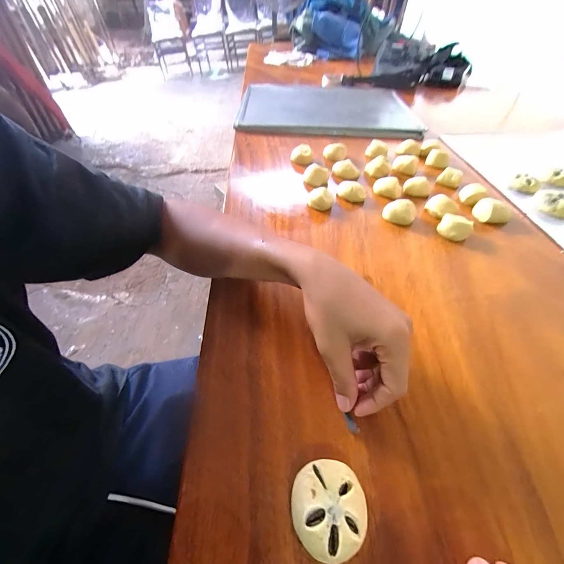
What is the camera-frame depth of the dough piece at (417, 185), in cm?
48.0
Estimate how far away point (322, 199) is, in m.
0.43
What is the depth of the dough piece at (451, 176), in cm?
49.9
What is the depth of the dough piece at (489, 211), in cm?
42.9
